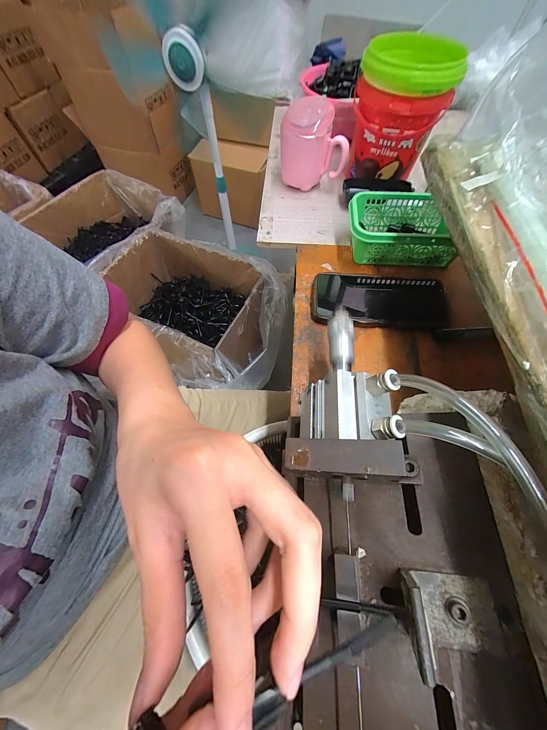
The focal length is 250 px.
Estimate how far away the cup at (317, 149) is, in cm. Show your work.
Edge pixels: (310, 96), (310, 190)
True span ≈ 15.4 cm
Span in pixels = 190 - 96 = 94 px
Distance = focal length * true span / span in pixels = 250 * 15.4 / 94 = 41.0 cm
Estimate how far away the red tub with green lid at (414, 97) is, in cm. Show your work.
Edge pixels: (405, 31), (405, 180)
True span ≈ 22.6 cm
Span in pixels = 180 - 31 = 149 px
Distance = focal length * true span / span in pixels = 250 * 22.6 / 149 = 37.9 cm
